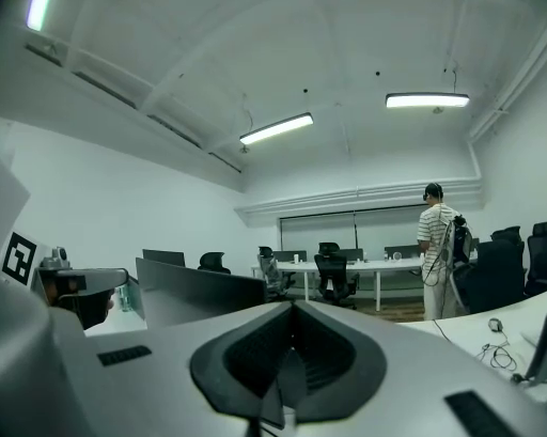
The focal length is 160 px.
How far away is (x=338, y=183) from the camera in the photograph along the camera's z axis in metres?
3.185

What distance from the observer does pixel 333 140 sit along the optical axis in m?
3.171

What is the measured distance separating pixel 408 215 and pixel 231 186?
406.9 cm

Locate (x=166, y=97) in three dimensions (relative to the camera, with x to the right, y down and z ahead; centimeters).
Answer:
(-174.5, -191.2, 200.1)

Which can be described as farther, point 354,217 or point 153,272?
point 354,217

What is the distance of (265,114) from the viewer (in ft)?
8.654

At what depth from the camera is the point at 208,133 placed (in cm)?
304.1

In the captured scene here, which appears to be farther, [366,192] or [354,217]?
[354,217]

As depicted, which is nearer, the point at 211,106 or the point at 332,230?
the point at 211,106

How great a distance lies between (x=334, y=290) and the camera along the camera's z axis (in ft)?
6.830

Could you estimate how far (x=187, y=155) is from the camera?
295.4 centimetres

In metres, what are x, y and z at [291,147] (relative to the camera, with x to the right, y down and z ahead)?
(0.391, -1.659, 3.592)

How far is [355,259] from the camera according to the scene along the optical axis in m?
2.796

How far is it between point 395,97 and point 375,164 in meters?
1.642

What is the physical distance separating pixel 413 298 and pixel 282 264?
2.794 meters

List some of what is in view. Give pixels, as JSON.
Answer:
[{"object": "person", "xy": [437, 246]}]

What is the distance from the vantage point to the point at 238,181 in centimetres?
426.8

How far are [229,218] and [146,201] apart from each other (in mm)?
1822
